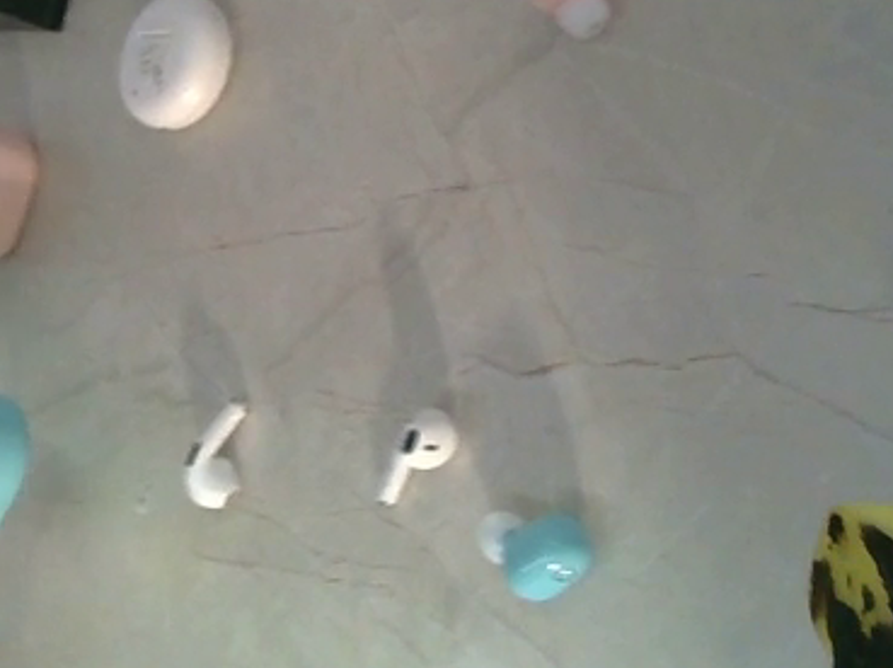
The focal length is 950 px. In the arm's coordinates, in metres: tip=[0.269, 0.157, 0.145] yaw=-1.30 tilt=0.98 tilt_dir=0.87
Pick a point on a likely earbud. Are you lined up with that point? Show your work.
Likely earbud: at (427, 444)
Where the gripper would land if lowered vertically: (772, 520)
Error right in the image ≈ -0.083 m
Error up in the image ≈ 0.018 m
Image right, in the arm's axes = (cos(yaw), sin(yaw)) = (cos(-1.30), sin(-1.30)) = (0.267, -0.964)
Image up, in the arm's axes = (-sin(yaw), cos(yaw)) = (0.964, 0.267)
Move = error right · image right + error up · image up = -0.083 · (0.267, -0.964) + 0.018 · (0.964, 0.267) = (-0.005, 0.085) m
Goal = tip + move = (0.269, 0.157) + (-0.005, 0.085) = (0.264, 0.242) m
Distance to move = √((-0.005)² + 0.085²) = 0.085 m
Lined up (within 0.02 m)? 0.085 ≥ 0.02, so no
